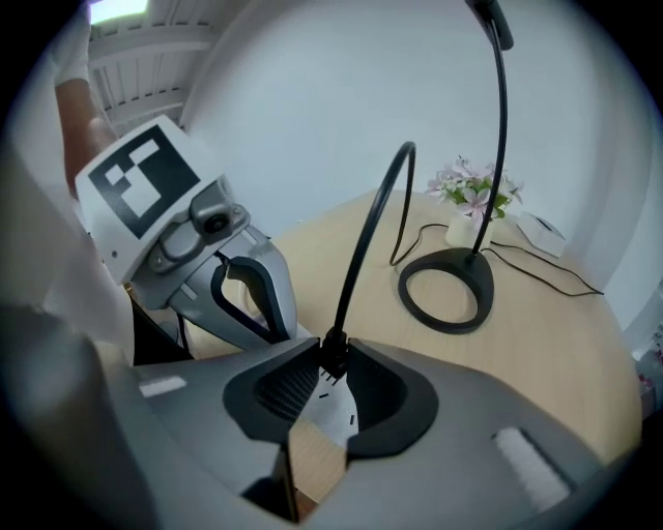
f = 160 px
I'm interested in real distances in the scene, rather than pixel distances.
Straight-line distance, point (x=224, y=148) to point (x=371, y=183): 74 inches.
From the lens, point (x=470, y=311) is about 7 inches away.
Of point (x=461, y=346) and point (x=239, y=303), the one nearer the lens is point (x=461, y=346).
Of point (x=236, y=181) and point (x=371, y=183), the one in front from the camera's view is point (x=371, y=183).
Point (x=224, y=148) is at a depth of 56 inches.
The depth of point (x=274, y=300) is 5 inches.
